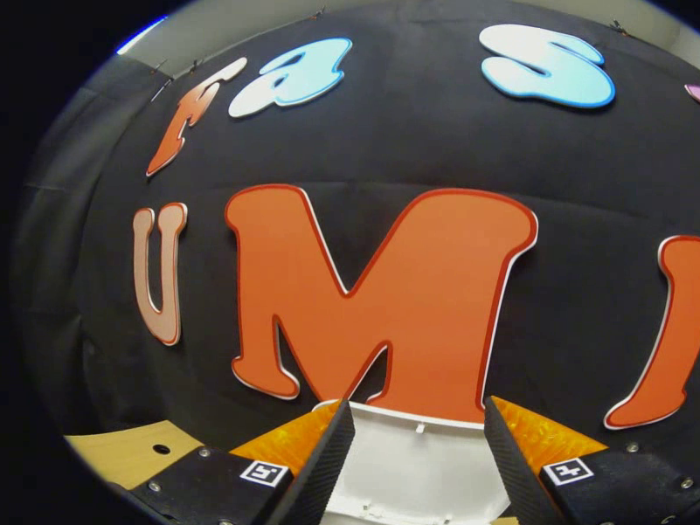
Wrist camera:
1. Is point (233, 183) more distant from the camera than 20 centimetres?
yep
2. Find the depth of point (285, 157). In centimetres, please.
approximately 32.7 centimetres
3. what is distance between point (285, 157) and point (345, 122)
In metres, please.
approximately 0.088 metres
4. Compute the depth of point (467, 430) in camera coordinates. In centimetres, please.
approximately 14.6 centimetres
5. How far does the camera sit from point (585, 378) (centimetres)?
approximately 18.9 centimetres
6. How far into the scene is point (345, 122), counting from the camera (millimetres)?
approximately 299 millimetres
